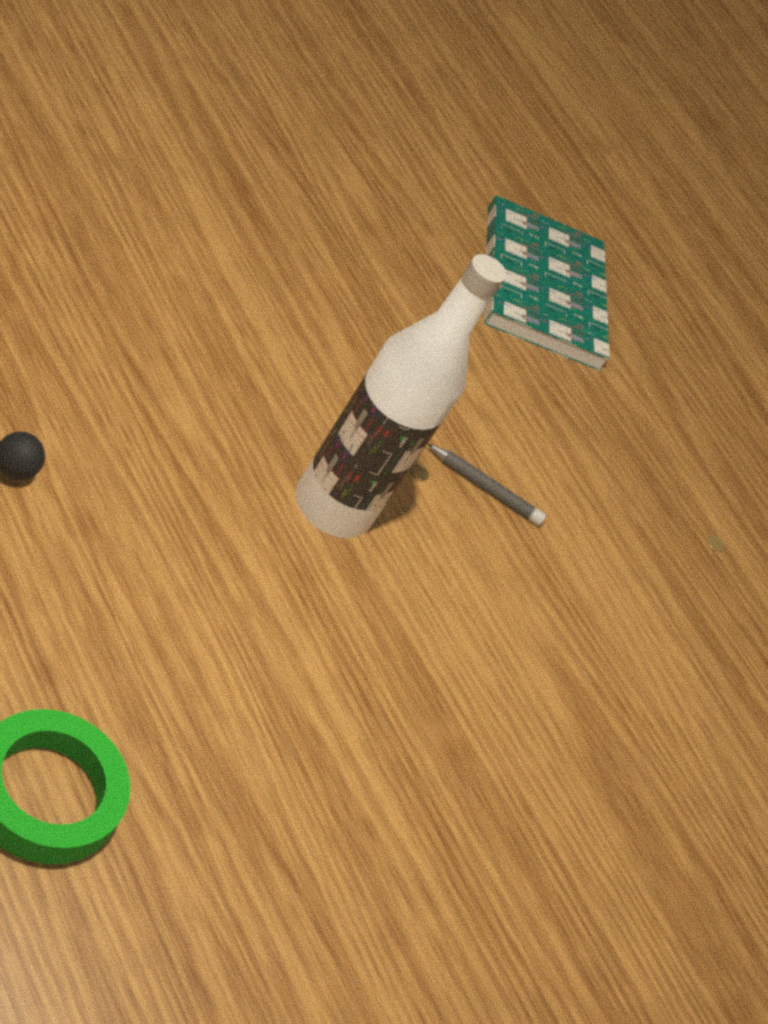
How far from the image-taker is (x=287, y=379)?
5.406 feet

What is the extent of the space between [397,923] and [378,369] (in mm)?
443

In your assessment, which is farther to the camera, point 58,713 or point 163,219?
point 163,219

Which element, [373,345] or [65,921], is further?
[373,345]

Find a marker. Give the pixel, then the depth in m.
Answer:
(489,485), 1.661 m

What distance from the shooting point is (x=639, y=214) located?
6.933 feet

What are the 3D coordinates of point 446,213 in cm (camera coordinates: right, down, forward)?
(6.9, -33.0, 193.6)

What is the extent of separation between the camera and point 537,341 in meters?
1.85

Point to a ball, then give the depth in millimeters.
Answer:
(21, 455), 1398 millimeters

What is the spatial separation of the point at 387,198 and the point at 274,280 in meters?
0.23

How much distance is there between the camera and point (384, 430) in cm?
145.1

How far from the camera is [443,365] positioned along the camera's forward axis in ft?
4.62

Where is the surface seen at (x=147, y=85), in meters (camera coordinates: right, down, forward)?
(-0.249, -0.450, 1.844)

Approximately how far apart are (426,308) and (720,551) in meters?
0.39

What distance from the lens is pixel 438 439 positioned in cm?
168.8

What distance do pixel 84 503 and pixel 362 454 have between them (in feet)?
0.77

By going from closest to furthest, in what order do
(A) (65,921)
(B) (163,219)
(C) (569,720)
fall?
(A) (65,921), (C) (569,720), (B) (163,219)

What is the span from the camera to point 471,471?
1661mm

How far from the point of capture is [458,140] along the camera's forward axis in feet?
6.70
